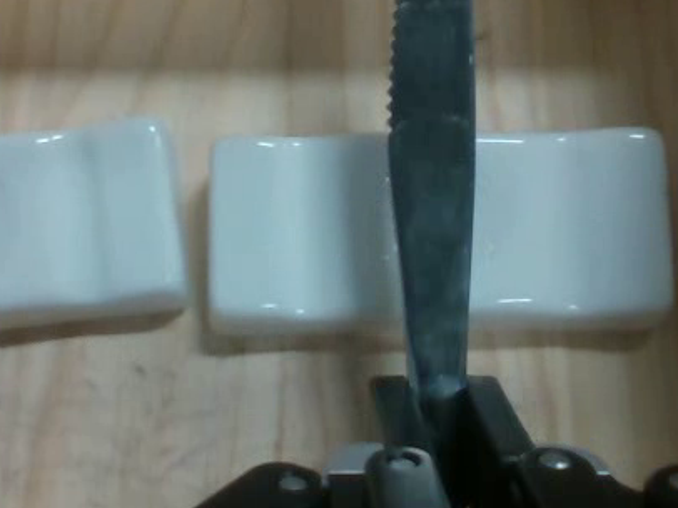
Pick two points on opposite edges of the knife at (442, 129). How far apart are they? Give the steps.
Actual size ≈ 1.5 cm
Edges: (389, 129), (475, 129)
Size in the image = 475 - 389 = 86 px
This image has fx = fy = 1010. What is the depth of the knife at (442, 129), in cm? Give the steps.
Depth = focal length · actual size / size in the image = 1010 · 1.5 / 86 = 17.6 cm
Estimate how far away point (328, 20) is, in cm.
26.7
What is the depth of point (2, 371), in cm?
24.0
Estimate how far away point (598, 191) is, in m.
0.229
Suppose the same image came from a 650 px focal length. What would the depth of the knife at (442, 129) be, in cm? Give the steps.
Depth = focal length · actual size / size in the image = 650 · 1.5 / 86 = 11.3 cm
